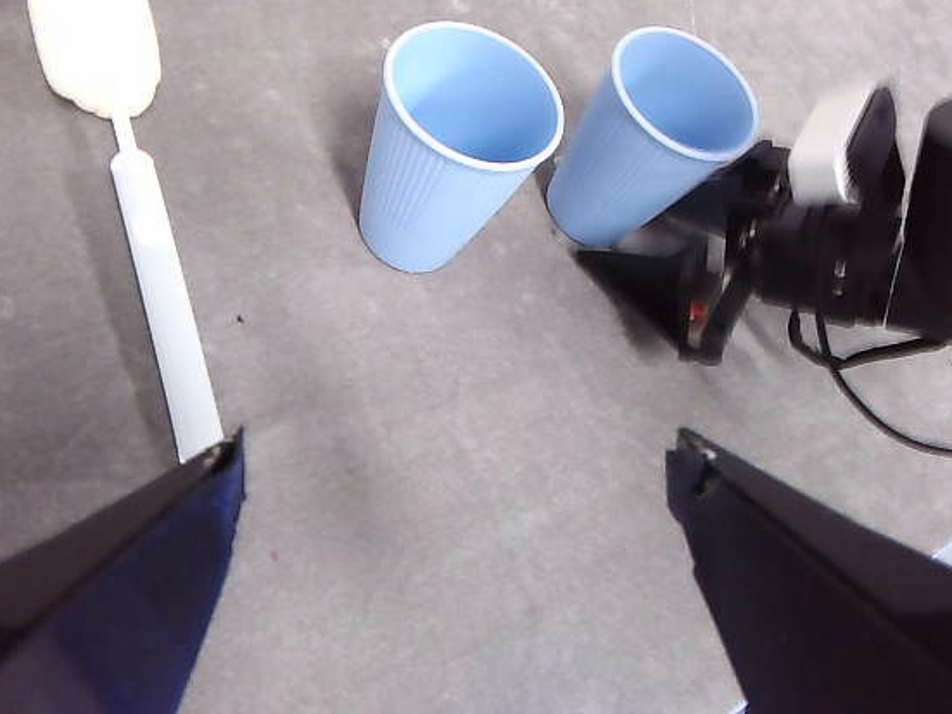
> What's the horizontal offset of the brush handle from the tool tip in this view?
left 5 in
> How much more forward travel do the fingers need to be level with the brush handle?
approximately 8 in
> As seen by the hand camera, should the hand move up or down to line up on the cup at (470, 116)?
up
> Advance the TCP 20 in along its approach direction: would it remain short of the cup at (470, 116)? Answer yes or no.
no
